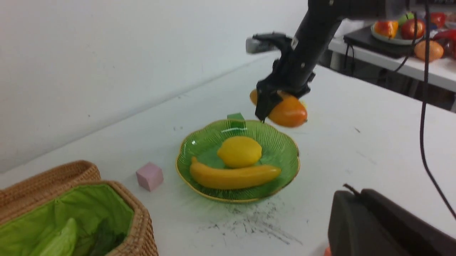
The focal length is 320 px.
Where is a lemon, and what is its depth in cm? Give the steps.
Position in the image: (239, 150)
Edge pixels: (217, 152), (261, 152)
Span in pixels = 261 − 217 = 44 px
Physical span ≈ 8.8 cm
Distance from the camera = focal length × physical span / span in pixels = 320 × 8.8 / 44 = 64.0 cm
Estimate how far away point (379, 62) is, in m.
1.158
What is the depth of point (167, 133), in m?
0.781
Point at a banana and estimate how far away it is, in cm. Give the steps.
Position in the image: (241, 178)
Edge pixels: (190, 171), (271, 180)
Span in pixels = √((271 − 190)² + (180 − 171)²) = 81 px
Physical span ≈ 15.5 cm
Distance from the camera = focal length × physical span / span in pixels = 320 × 15.5 / 81 = 61.2 cm
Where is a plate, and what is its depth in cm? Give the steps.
Position in the image: (201, 143)
Edge pixels: (176, 160), (299, 160)
Span in pixels = 299 − 176 = 123 px
Physical span ≈ 24.4 cm
Distance from the camera = focal length × physical span / span in pixels = 320 × 24.4 / 123 = 63.5 cm
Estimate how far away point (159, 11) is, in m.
0.762
